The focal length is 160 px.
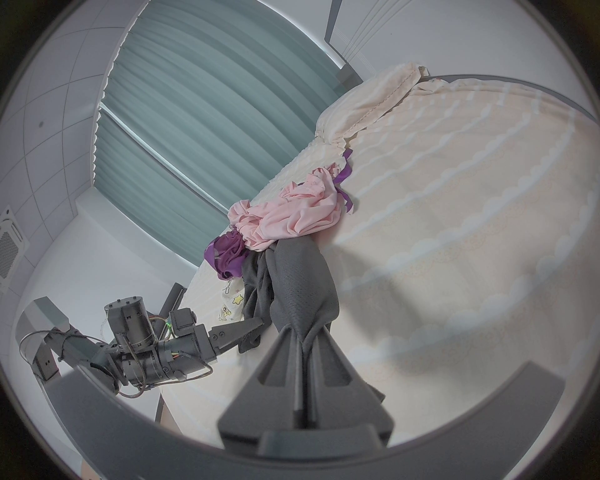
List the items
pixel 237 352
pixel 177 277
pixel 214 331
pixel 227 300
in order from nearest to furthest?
1. pixel 214 331
2. pixel 237 352
3. pixel 227 300
4. pixel 177 277

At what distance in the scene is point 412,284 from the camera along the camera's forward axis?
0.415 ft

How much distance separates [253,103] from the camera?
1074mm

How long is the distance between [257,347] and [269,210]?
0.241m

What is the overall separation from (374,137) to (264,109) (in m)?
1.229

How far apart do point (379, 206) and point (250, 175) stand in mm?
1574

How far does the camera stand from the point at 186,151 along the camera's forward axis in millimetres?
1334

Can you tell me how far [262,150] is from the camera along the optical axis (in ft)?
4.459

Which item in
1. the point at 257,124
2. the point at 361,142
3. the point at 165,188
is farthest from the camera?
the point at 165,188

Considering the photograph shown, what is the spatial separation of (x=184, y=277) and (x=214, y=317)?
8.657 ft

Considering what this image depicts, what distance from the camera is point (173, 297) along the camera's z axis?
2.114 metres

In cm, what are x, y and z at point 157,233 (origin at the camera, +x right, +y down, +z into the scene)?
(-238.9, -11.6, 216.6)

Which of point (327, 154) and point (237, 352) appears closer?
point (237, 352)

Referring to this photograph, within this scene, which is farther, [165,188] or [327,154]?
[165,188]

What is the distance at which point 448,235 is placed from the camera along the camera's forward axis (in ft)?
0.399

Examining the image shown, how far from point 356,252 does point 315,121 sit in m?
1.414

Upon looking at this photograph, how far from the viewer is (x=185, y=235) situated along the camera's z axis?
2174 millimetres

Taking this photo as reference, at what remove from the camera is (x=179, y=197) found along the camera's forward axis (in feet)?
5.632

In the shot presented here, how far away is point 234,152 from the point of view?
1.370 metres

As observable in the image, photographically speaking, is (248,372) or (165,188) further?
(165,188)

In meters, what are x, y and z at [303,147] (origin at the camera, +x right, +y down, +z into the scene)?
(0.036, -0.833, 1.333)

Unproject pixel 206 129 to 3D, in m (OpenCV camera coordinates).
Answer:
(-0.871, -1.036, 1.198)

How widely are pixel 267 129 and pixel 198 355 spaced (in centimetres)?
155.2
